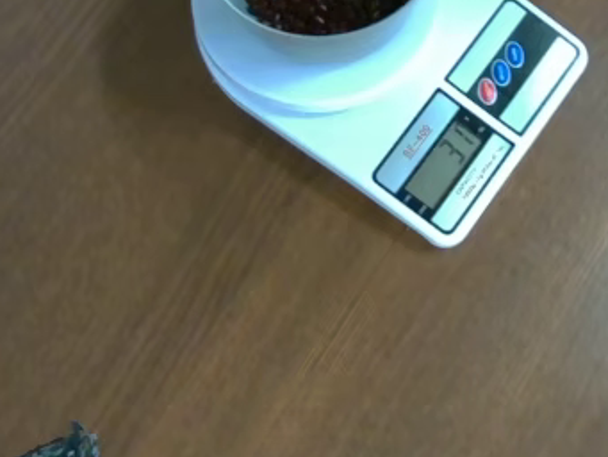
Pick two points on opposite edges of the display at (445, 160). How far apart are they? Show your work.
Real span ≈ 4.9 cm
Endpoints: (420, 198), (468, 129)
Span in pixels = √((468 - 420)² + (198 - 129)²) = 84 px
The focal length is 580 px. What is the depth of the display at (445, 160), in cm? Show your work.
Distance from the camera = focal length × real span / span in pixels = 580 × 4.9 / 84 = 33.8 cm
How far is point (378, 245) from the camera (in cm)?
33.9
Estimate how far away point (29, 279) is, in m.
0.34
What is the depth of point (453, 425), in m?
0.32
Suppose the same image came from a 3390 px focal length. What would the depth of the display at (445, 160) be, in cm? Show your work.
Distance from the camera = focal length × real span / span in pixels = 3390 × 4.9 / 84 = 197.8 cm
